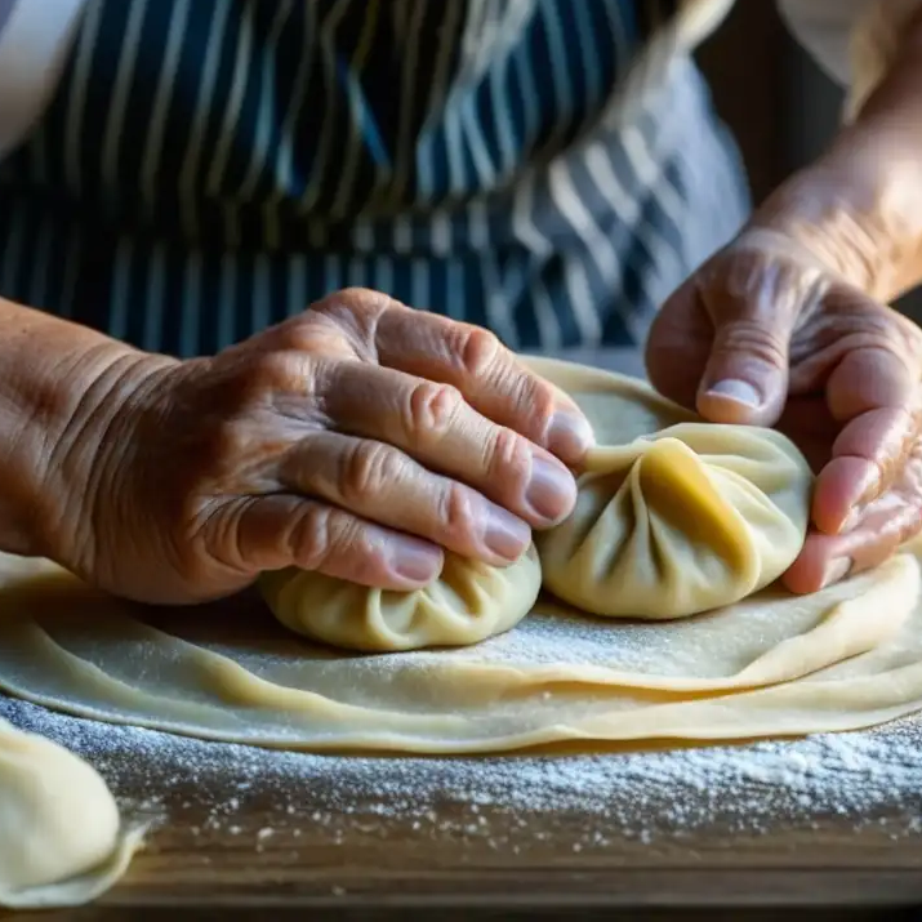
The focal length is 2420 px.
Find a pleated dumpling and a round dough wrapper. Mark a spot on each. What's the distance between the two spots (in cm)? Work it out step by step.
Pleated dumpling: at (406, 613), depth ~ 70.8 cm
Round dough wrapper: at (515, 668), depth ~ 69.2 cm
Offset across the image ~ 3.5 cm
Depth offset = 70.8 - 69.2 = 1.6 cm
Total distance = sqrt(offset across the image**2 + depth offset**2) = sqrt(3.5**2 + 1.6**2) = 3.8 cm
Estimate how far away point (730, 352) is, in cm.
79.0
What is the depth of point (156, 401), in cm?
71.2
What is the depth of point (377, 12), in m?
0.915
